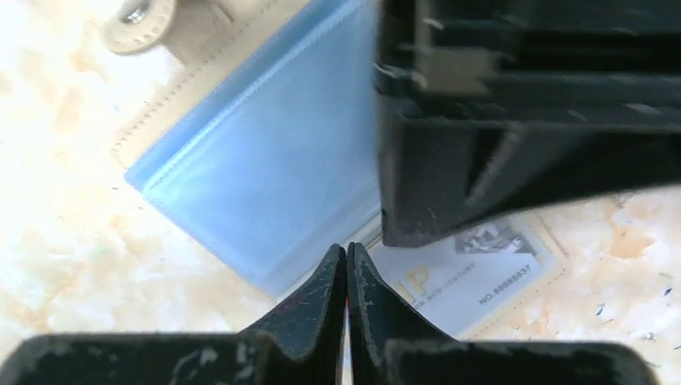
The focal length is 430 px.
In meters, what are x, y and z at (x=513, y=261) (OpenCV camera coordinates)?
(0.071, 0.028, 0.175)

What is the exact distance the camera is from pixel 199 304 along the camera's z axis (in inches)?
6.92

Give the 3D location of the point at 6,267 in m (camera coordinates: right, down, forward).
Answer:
(-0.123, 0.028, 0.163)

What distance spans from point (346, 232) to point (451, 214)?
53 mm

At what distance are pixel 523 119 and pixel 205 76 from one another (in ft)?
0.361

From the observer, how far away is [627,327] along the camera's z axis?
202 mm

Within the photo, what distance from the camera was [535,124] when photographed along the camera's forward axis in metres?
0.065

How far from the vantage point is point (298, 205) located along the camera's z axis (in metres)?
0.150

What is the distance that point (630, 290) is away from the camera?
0.636 ft

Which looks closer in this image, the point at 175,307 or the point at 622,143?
the point at 622,143

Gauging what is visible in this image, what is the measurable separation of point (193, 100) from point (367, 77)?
60 millimetres

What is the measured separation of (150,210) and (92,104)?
1.60 inches

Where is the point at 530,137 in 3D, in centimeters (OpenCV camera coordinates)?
(3.9, -1.1, 8.6)

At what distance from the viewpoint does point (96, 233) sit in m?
0.161

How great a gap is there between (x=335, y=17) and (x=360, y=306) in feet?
0.265

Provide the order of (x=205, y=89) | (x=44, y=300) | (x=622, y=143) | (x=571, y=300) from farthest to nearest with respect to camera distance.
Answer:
1. (x=571, y=300)
2. (x=44, y=300)
3. (x=205, y=89)
4. (x=622, y=143)

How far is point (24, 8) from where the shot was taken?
134mm

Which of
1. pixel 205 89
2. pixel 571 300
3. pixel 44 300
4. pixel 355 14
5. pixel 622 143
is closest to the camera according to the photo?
pixel 622 143

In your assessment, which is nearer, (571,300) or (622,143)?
(622,143)

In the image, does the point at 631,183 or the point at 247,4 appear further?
the point at 247,4

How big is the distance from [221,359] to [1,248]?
17.1 centimetres

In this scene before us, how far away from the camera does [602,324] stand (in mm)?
199

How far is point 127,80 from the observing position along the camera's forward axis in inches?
5.67
